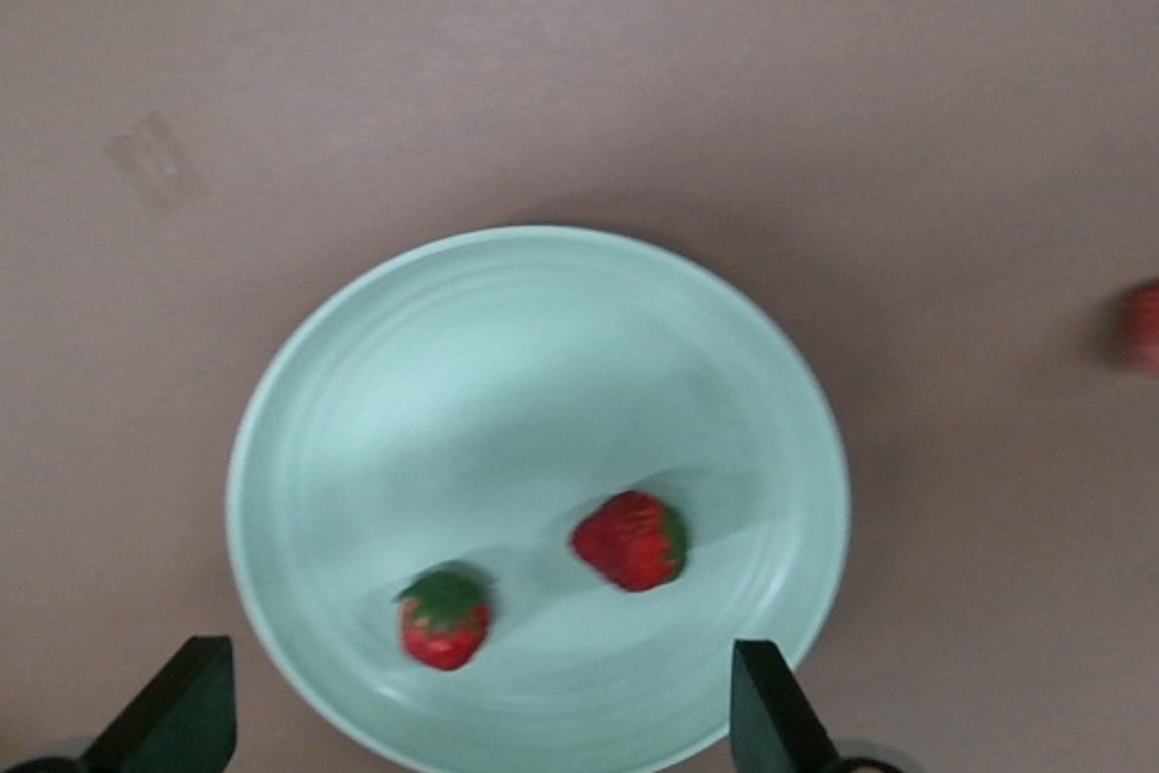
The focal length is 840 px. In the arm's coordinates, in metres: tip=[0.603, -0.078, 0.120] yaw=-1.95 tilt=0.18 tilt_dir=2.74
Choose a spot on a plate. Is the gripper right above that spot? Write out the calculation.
Plate: pixel (487, 383)
Going straight down, the gripper lands at: (508, 428)
Gap right in the image ≈ -0.007 m
Gap up in the image ≈ 0.015 m
Image right, in the arm's axes = (cos(yaw), sin(yaw)) = (cos(-1.95), sin(-1.95)) = (-0.370, -0.929)
Image up, in the arm's axes = (-sin(yaw), cos(yaw)) = (0.929, -0.370)
Move = gap right × image right + gap up × image up = -0.007 × (-0.370, -0.929) + 0.015 × (0.929, -0.370) = (0.017, 0.001) m
Target = tip + move = (0.603, -0.078) + (0.017, 0.001) = (0.620, -0.077) m
Length of the move = √(0.017² + 0.001²) = 0.017 m
Lined up (within 0.02 m)? 0.017 < 0.02, so yes
